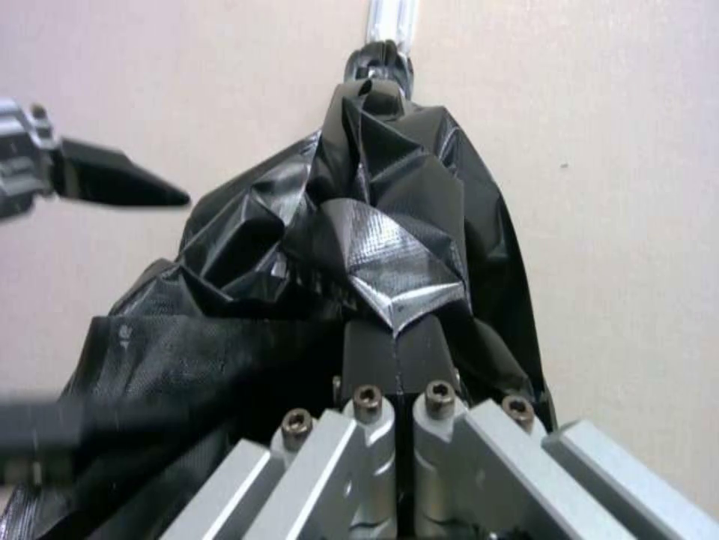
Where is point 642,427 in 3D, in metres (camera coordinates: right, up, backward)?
(0.224, -0.091, -0.284)

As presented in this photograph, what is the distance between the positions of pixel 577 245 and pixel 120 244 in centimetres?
44.7

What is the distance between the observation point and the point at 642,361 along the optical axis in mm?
287

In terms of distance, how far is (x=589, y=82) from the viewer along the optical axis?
308mm

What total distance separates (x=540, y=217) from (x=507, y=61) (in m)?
0.109

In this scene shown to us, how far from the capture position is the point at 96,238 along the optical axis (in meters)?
0.395

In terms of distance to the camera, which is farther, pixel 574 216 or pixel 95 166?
pixel 574 216

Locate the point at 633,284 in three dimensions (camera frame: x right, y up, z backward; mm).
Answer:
(223, -6, -292)

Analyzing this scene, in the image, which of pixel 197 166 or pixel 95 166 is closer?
pixel 95 166

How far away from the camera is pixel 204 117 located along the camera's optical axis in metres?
0.380

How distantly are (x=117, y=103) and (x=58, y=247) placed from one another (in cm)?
13.8

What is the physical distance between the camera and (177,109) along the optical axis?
1.270 ft

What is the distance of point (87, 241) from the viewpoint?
0.398m

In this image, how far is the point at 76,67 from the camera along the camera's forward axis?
41.9 centimetres

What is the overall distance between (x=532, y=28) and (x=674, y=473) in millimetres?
297

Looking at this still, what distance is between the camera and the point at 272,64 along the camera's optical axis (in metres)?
0.368

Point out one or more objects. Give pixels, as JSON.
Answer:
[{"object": "trash bag", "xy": [390, 278]}]

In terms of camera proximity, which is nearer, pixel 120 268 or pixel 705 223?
pixel 705 223
